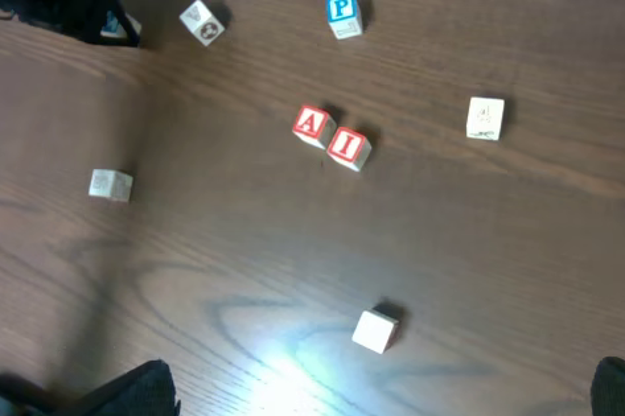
Treating the picture as a map oriented with north at the top, which is further south: the cube near (349, 147) or the blue-and-white block near (341, 24)?
=> the cube
After a quarter turn clockwise of the image, which of the cube near (349, 147) or the blue-and-white block near (341, 24) lies closer to the left edge?
=> the cube
